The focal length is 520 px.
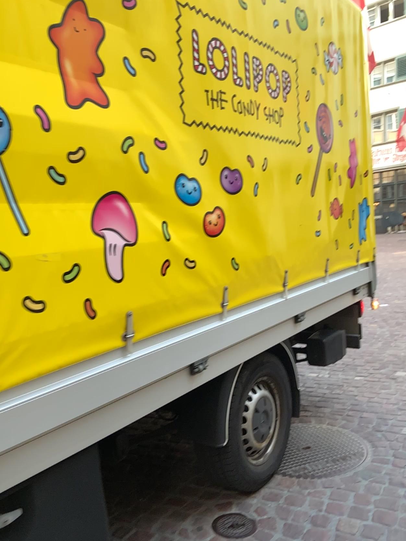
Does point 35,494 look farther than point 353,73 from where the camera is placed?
No

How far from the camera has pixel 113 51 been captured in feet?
5.41

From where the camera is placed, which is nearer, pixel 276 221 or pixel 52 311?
pixel 52 311

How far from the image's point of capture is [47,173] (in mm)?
1426

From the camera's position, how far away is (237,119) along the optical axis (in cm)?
224

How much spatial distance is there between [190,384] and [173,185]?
76cm

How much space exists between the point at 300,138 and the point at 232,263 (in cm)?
97

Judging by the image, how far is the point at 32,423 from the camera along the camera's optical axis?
1.39 m

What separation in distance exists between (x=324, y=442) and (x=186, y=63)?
2.26 m

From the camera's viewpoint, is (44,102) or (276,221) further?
(276,221)

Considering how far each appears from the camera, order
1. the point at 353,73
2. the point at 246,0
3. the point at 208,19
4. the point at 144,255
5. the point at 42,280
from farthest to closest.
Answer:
1. the point at 353,73
2. the point at 246,0
3. the point at 208,19
4. the point at 144,255
5. the point at 42,280

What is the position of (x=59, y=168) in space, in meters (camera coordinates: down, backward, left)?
(-0.29, -1.46, 0.40)

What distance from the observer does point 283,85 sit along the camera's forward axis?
2.62 meters

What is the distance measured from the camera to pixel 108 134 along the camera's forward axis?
1.62m

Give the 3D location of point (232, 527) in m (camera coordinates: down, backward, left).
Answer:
(1.13, -2.30, -0.13)

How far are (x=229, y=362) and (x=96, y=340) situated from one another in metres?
0.84

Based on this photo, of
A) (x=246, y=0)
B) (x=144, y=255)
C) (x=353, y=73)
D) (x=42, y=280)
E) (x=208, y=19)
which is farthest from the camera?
(x=353, y=73)

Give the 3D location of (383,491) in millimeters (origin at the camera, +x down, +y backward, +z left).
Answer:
(1062, -2492, -865)

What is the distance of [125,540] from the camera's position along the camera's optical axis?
226 cm

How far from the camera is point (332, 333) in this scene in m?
3.52

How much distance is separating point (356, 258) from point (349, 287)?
269 mm

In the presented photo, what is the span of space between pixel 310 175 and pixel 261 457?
1.53 m

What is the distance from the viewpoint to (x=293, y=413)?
3.05 m
